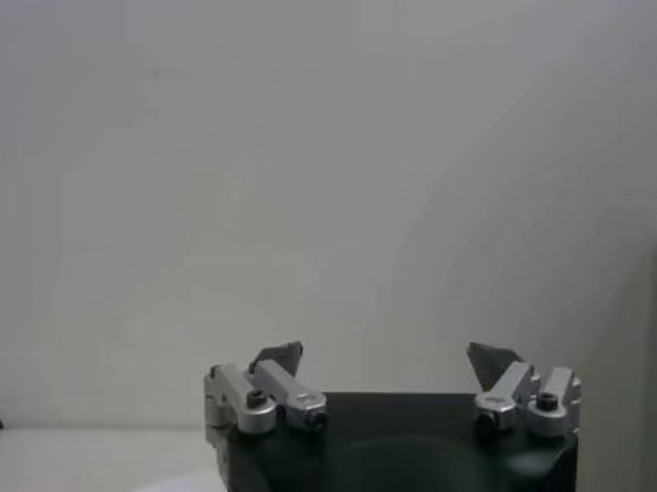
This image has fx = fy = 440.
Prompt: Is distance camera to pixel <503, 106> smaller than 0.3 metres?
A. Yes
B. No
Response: B

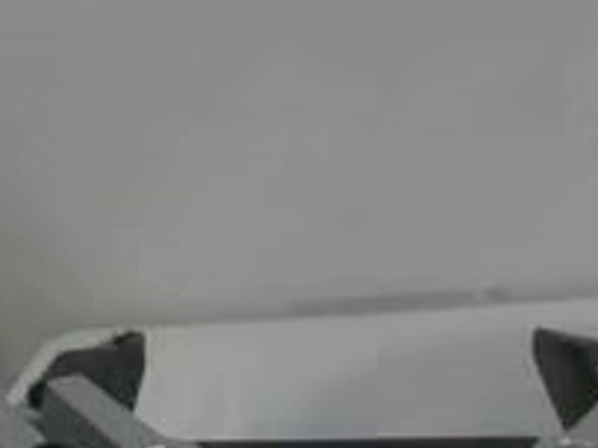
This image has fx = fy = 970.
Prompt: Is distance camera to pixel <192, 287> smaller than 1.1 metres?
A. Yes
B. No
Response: A

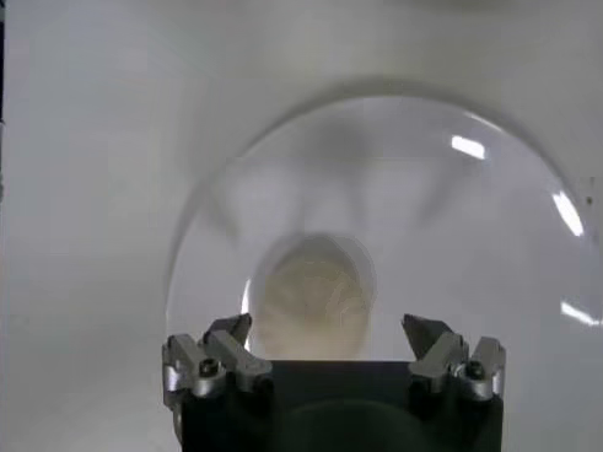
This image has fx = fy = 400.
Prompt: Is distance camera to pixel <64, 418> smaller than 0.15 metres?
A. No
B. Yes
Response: A

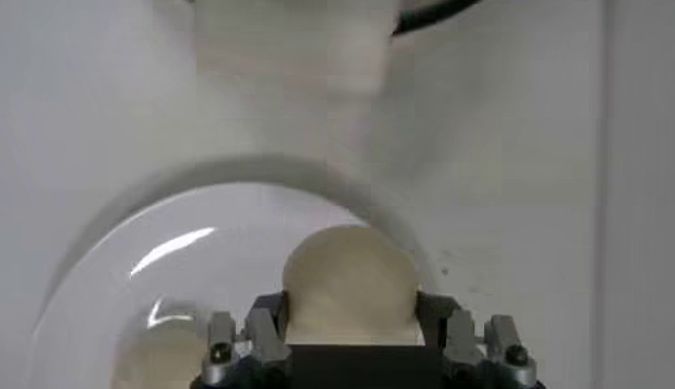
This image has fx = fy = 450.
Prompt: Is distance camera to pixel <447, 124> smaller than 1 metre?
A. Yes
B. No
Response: A

